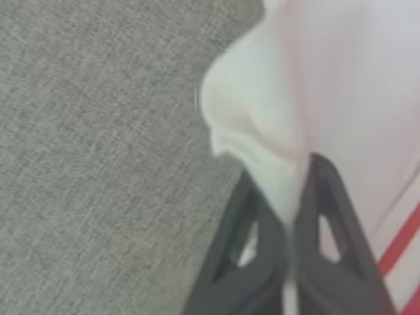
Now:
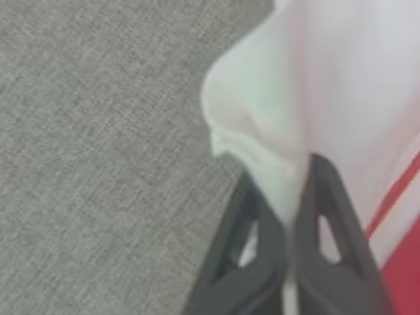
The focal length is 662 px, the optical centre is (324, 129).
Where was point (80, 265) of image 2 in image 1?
[99, 288]
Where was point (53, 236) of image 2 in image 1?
[68, 258]
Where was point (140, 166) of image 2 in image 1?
[156, 181]
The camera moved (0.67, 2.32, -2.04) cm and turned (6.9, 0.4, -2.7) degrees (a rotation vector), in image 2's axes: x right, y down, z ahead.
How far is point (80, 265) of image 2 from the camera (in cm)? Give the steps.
Same point in image 1: (99, 288)
Lens distortion: small
With the camera's turn undone = (99, 288) rotated by (-6.9, -0.4, 2.7) degrees = (76, 364)
Disparity in y = 364 - 265 = 99 px
Pixels from centre = 364 - 129 = 235 px
Depth = (focal length × move down - pixels from centre × move ahead) / disparity = (662 × 2.32 - 235 × (-2.04)) / 99 = (1535.84 - (-479.4)) / 99 = 2015.24 / 99 = 20.4 cm
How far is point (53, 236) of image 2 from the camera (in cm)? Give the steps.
Same point in image 1: (68, 258)
Lens distortion: small
With the camera's turn undone = (68, 258) rotated by (-6.9, -0.4, 2.7) degrees = (47, 331)
Disparity in y = 331 - 236 = 95 px
Pixels from centre = 331 - 129 = 202 px
Depth = (focal length × move down - pixels from centre × move ahead) / disparity = (662 × 2.32 - 202 × (-2.04)) / 95 = (1535.84 - (-412.08)) / 95 = 1947.92 / 95 = 20.5 cm
